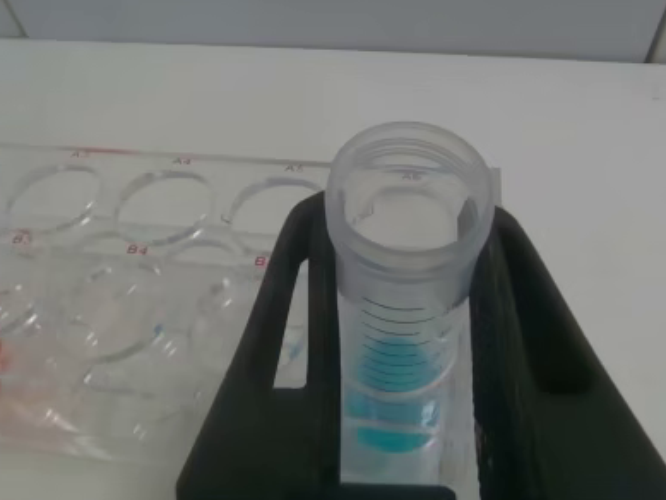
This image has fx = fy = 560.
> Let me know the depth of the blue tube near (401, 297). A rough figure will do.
I'd estimate 0.11 meters.
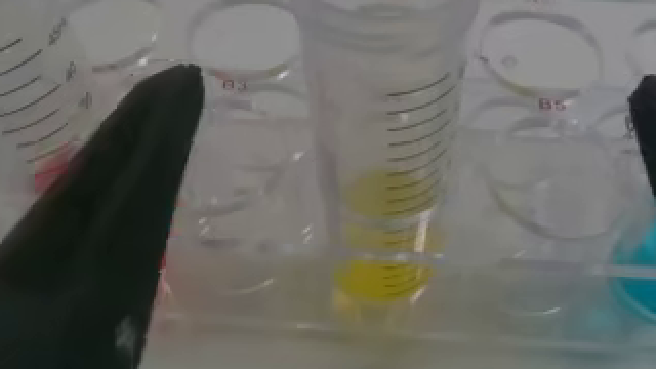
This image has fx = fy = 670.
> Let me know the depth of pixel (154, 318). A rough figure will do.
I'd estimate 0.20 meters.
